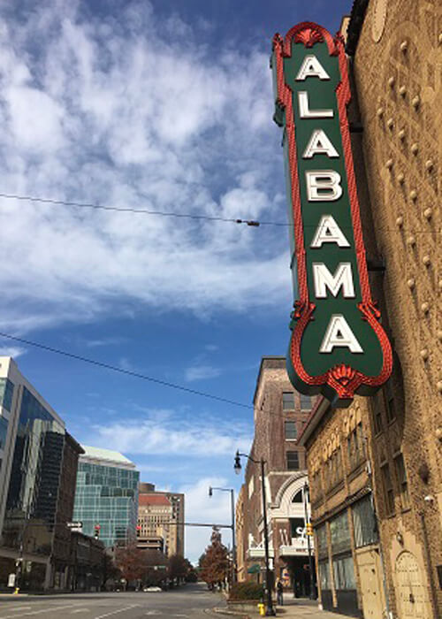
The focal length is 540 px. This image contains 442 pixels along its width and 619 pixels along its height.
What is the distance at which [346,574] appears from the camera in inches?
1077

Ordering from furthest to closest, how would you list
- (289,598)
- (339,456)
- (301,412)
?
1. (301,412)
2. (289,598)
3. (339,456)

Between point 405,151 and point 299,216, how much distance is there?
13.3 ft

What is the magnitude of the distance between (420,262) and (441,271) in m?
1.29

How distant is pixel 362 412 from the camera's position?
884 inches

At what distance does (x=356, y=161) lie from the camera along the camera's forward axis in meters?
21.6

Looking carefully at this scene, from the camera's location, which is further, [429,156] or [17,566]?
[17,566]

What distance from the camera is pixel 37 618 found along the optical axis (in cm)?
2378

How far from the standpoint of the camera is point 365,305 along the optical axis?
699 inches

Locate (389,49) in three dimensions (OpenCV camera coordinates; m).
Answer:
(5.90, -9.12, 19.08)

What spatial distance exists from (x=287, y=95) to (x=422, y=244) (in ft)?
29.1

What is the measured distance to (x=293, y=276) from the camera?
19406 millimetres

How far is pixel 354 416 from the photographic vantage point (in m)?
24.7

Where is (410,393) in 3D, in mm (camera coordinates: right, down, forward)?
(5889, 2622, 16922)

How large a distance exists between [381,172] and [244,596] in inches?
1247

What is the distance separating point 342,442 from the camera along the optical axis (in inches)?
1077

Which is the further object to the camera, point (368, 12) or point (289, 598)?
point (289, 598)

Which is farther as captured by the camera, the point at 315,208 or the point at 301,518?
the point at 301,518

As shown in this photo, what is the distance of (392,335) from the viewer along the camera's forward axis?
1831 centimetres

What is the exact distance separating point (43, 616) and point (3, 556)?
58720mm

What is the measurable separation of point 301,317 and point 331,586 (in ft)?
67.6

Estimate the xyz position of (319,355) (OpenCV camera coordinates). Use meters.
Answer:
(3.14, 1.45, 17.34)

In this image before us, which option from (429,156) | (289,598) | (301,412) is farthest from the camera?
(301,412)
